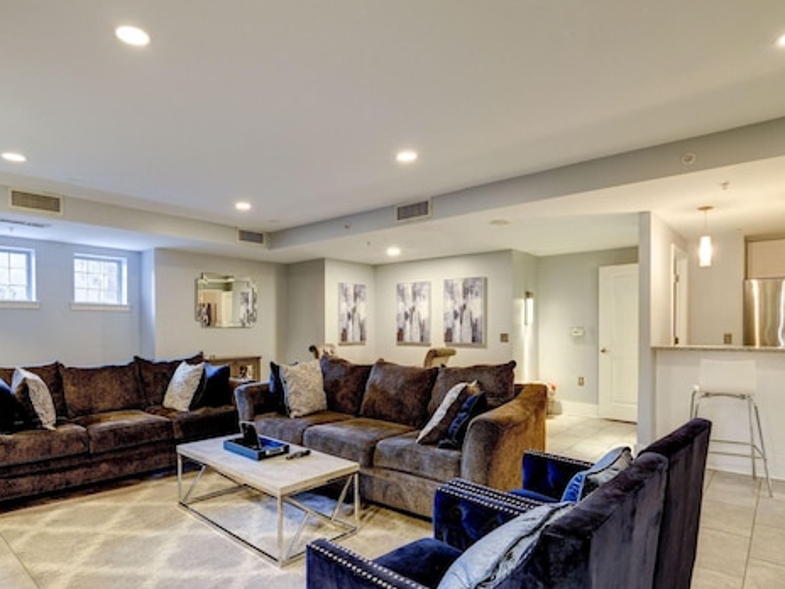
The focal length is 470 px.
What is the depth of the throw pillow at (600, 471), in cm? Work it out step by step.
Edges: (560, 499), (632, 449)
Real size ≈ 28.7 cm
Apparent size = √((632 − 560)² + (499 − 449)²) = 88 px
Depth = focal length × real size / apparent size = 470 × 28.7 / 88 = 153.3 cm
